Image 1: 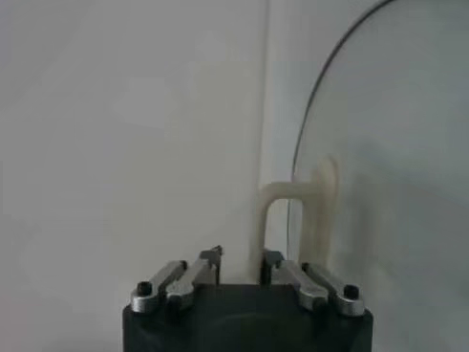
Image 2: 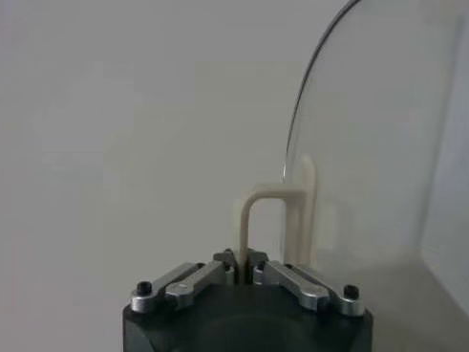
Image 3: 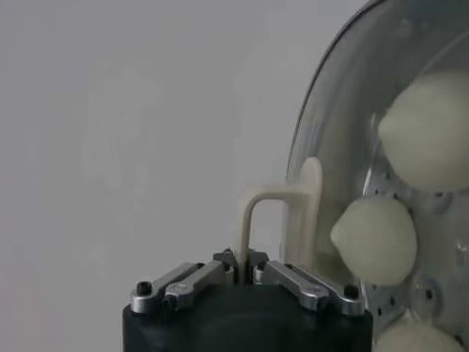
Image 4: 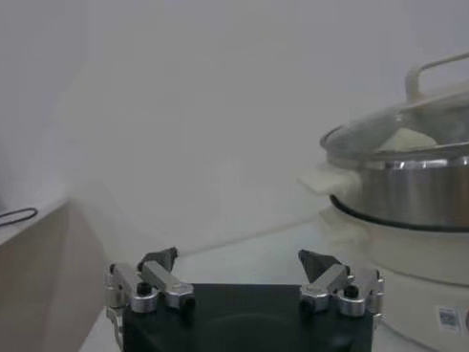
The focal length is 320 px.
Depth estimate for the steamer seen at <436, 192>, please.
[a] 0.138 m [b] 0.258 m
b
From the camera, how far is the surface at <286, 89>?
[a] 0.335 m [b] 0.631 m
b
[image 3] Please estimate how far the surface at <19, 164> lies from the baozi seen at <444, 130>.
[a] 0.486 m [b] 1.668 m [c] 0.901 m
a
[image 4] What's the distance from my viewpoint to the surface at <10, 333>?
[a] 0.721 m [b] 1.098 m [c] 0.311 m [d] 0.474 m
a
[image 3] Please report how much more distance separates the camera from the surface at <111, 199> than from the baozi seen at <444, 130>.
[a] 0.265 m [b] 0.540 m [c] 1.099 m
a
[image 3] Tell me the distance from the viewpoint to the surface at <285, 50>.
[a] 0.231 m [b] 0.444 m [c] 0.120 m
b
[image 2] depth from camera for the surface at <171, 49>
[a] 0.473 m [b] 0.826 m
a
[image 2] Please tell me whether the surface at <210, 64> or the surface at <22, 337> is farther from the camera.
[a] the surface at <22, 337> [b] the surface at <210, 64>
a
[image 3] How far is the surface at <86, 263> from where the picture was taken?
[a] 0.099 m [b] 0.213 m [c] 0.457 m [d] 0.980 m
c
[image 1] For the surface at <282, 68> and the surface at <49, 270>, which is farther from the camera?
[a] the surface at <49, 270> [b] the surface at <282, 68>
a
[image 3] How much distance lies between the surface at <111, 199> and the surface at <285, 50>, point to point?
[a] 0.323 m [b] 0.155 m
a
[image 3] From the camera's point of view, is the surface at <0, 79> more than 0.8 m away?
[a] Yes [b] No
b
